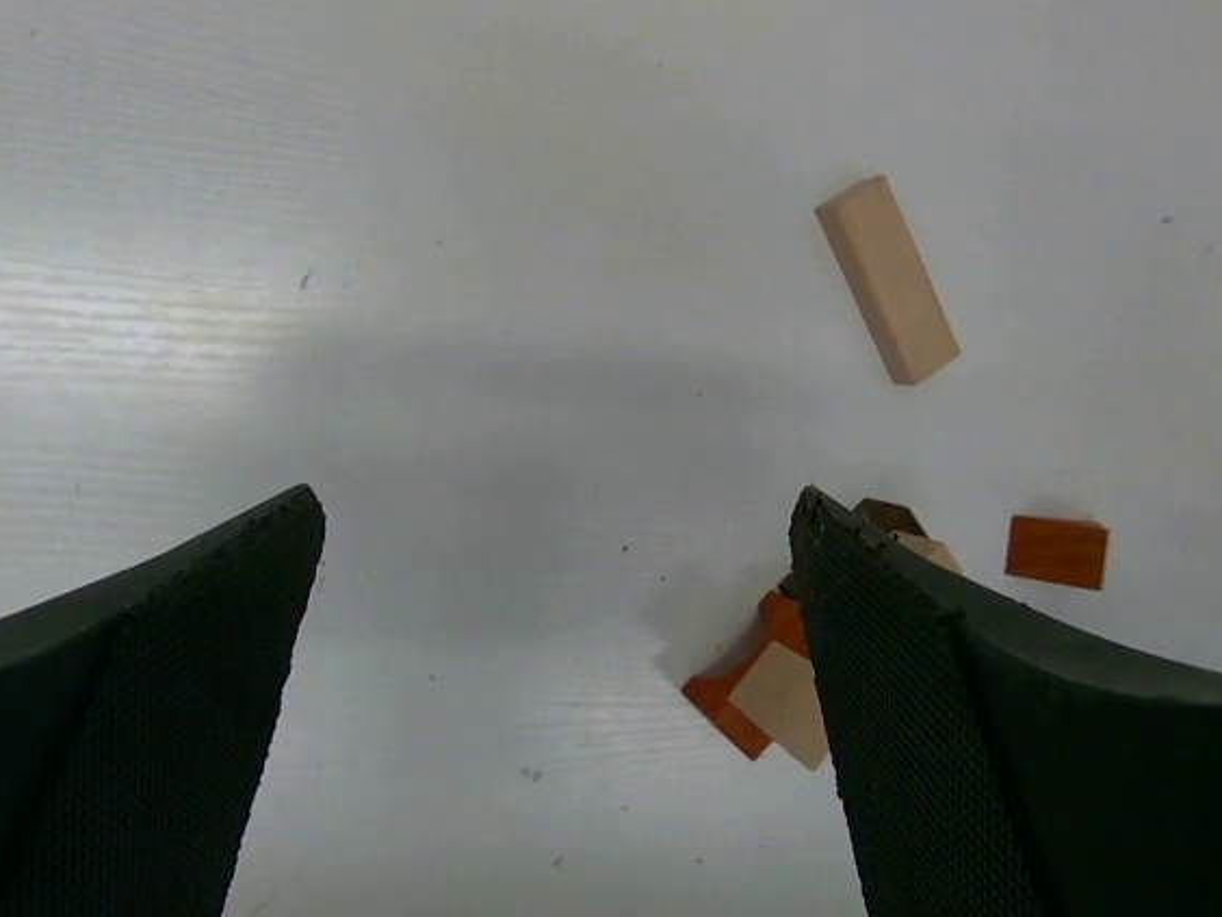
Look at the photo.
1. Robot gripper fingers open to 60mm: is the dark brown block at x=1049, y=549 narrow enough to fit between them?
Yes.
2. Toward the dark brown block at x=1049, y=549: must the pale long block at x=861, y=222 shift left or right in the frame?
Right.
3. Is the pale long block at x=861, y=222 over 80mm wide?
No.
